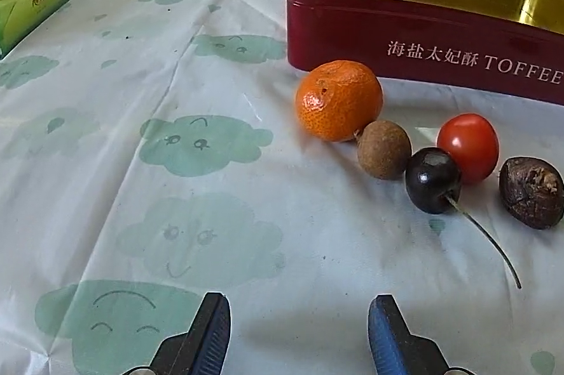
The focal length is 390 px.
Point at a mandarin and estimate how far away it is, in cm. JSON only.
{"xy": [337, 100], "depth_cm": 16.3}
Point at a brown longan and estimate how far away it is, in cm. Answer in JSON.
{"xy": [383, 148], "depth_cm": 15.9}
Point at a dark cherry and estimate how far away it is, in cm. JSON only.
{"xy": [432, 179], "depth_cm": 14.6}
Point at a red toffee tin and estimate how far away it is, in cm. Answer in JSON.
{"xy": [447, 52], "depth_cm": 20.6}
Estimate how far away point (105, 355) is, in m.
0.119
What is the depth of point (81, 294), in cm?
13.3
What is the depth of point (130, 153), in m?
0.181
